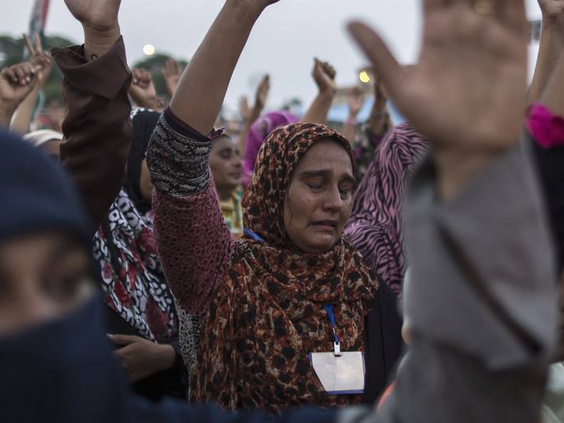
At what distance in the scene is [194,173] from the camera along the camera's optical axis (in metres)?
2.19

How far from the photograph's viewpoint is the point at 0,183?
0.95 meters

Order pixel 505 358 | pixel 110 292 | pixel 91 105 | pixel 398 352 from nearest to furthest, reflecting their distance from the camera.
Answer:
pixel 505 358 < pixel 91 105 < pixel 398 352 < pixel 110 292

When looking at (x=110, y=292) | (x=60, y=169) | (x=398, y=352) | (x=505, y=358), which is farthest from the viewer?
(x=110, y=292)

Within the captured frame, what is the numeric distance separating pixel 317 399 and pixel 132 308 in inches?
39.0

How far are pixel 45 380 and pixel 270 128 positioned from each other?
5.42m

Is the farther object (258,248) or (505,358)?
(258,248)

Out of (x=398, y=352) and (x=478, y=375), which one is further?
(x=398, y=352)

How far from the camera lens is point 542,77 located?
7.35 ft

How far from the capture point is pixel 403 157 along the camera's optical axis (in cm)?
345

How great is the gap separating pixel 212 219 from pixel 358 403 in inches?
27.4

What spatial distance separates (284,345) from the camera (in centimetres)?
232

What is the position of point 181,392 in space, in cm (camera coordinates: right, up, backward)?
(-38, -68, -292)

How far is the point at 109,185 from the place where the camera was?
205 centimetres

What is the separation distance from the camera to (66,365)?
3.09 feet

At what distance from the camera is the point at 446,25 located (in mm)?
925

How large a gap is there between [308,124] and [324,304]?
68 cm

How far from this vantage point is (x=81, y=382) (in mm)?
955

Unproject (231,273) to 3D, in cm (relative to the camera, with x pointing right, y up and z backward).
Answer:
(-16, -20, -250)

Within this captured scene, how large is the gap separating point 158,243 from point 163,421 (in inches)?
50.0

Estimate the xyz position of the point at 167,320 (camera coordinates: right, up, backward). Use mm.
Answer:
(-452, -429, -3064)

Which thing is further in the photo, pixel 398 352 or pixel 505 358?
pixel 398 352

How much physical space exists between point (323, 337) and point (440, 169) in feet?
5.00
